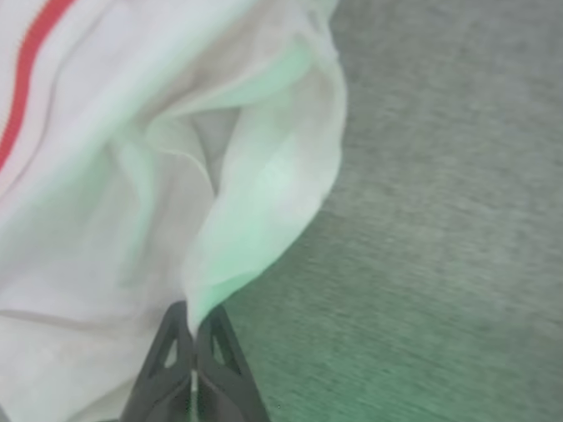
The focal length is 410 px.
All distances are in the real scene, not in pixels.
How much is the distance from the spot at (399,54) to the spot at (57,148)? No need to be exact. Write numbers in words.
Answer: eighty-seven millimetres
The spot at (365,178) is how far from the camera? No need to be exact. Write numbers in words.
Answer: one hundred ten millimetres
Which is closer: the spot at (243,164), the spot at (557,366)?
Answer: the spot at (243,164)
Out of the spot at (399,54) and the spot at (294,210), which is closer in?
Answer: the spot at (294,210)
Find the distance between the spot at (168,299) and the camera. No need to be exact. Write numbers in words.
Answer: ninety-three millimetres
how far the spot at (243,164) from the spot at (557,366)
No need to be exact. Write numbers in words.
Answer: eighty-nine millimetres
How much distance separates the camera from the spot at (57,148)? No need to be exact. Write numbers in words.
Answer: eighty-two millimetres
